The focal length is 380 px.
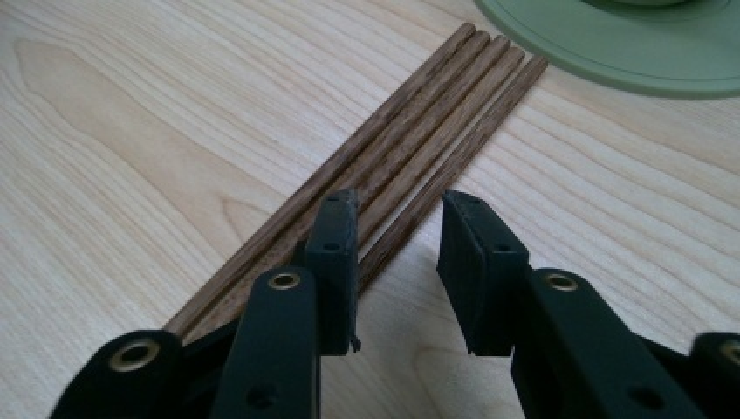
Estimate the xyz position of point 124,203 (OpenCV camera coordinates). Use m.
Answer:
(-0.080, -0.002, 0.124)

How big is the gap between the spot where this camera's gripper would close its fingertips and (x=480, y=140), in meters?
0.048

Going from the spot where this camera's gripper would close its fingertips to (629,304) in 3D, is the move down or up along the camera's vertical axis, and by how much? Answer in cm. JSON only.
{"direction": "down", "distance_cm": 2.1}

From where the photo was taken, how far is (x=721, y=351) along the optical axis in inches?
2.15

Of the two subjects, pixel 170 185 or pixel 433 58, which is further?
pixel 433 58

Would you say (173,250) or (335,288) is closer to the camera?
(335,288)

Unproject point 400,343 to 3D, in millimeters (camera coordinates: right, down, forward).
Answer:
(9, 37, 103)

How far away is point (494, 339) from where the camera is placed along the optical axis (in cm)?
7.2

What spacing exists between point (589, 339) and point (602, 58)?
0.138 meters

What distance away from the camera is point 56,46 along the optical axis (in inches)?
6.27

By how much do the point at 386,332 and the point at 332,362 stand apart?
1.6 centimetres

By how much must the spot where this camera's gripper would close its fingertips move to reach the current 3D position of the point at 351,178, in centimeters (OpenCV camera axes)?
(-1.4, -1.6, 1.0)

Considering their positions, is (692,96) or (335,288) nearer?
(335,288)

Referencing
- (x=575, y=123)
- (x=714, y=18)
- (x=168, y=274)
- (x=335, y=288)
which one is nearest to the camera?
(x=335, y=288)

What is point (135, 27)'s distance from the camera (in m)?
0.165

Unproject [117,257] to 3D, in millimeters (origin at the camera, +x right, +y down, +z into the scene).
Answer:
(-77, 15, 115)

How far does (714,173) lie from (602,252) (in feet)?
0.180

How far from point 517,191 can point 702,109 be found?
0.085m

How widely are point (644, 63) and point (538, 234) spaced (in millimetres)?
91

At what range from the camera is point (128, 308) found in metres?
0.108

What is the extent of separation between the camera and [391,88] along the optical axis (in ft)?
0.483

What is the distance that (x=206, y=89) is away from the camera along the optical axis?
5.79 inches

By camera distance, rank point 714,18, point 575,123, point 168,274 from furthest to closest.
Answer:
point 714,18 > point 575,123 > point 168,274

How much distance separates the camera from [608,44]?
6.02 inches

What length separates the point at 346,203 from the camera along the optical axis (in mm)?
90

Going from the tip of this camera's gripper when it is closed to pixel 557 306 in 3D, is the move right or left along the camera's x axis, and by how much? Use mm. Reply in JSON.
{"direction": "right", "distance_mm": 21}

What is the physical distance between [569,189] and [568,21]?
0.268ft
